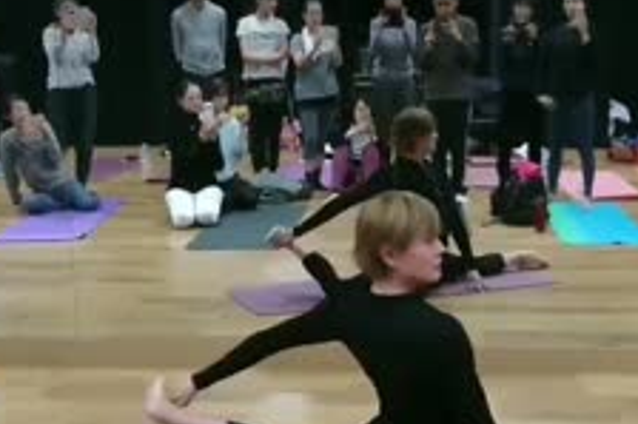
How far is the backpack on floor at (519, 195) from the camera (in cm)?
474.2
